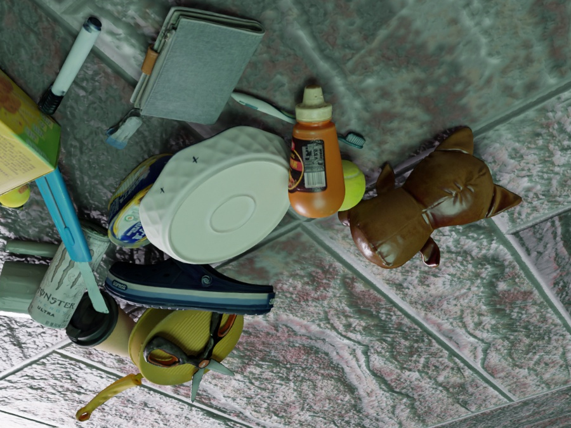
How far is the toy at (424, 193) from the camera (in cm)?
74.5
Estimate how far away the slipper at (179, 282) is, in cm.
83.3
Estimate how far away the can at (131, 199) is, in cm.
74.8
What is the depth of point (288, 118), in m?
0.674
